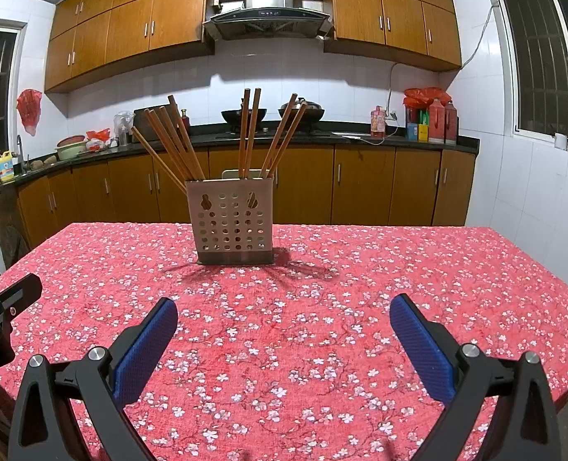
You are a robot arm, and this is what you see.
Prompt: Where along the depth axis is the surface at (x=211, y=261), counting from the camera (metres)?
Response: 0.41 m.

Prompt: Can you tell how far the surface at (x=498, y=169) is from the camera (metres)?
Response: 1.28 m.

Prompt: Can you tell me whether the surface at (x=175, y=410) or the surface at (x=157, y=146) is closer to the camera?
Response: The surface at (x=175, y=410).

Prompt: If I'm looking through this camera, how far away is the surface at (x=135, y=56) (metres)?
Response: 1.33 m.

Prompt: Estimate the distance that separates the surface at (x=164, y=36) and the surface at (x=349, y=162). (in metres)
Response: 1.57 m.

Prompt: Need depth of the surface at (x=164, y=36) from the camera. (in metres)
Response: 1.26 m.

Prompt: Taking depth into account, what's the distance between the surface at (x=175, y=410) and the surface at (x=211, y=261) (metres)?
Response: 0.26 m.

